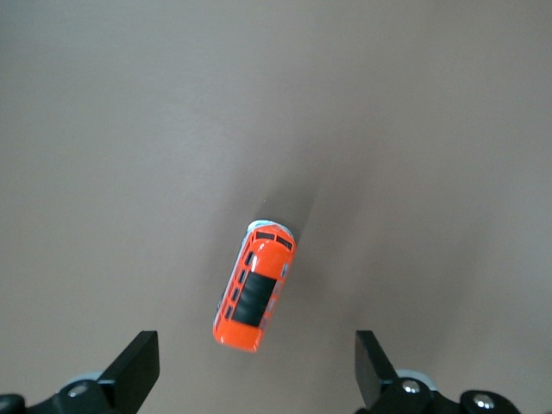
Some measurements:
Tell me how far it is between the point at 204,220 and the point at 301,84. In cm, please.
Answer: About 16.9 cm, straight-line.
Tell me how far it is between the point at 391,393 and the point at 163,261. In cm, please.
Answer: About 28.7 cm, straight-line.
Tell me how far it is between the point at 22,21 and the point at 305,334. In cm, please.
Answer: About 41.0 cm, straight-line.
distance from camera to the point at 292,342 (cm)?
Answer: The depth is 37.3 cm.
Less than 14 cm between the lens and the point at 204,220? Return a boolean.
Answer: False
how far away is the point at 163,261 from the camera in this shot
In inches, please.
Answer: About 13.5 in from the camera.
